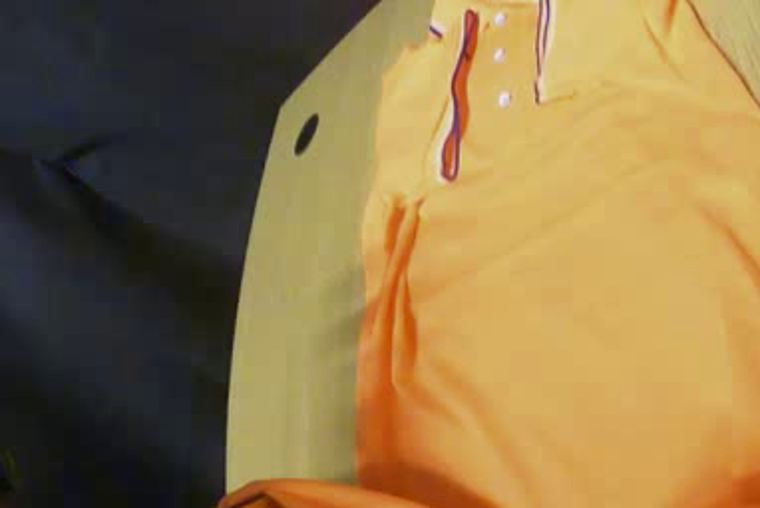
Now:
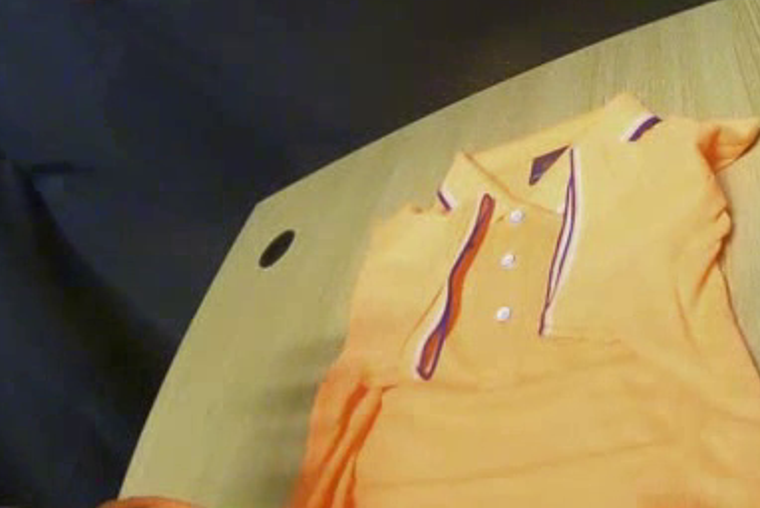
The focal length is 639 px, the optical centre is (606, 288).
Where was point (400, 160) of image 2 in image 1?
[394, 18]
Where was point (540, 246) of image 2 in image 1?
[524, 34]
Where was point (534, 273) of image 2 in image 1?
[523, 57]
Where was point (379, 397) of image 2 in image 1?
[415, 212]
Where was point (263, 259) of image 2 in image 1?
[297, 149]
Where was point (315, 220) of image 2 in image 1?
[333, 97]
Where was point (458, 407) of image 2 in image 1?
[482, 193]
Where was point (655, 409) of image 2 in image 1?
[649, 133]
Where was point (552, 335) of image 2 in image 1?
[549, 104]
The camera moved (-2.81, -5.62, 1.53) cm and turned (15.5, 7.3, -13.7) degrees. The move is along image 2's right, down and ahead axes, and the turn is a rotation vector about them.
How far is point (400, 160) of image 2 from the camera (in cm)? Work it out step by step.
Match in image 1: (394, 18)
Lens distortion: too large to triangulate
Estimated depth: about 61.7 cm
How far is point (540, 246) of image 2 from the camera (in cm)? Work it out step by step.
Match in image 1: (524, 34)
Lens distortion: too large to triangulate
Estimated depth: about 38.0 cm
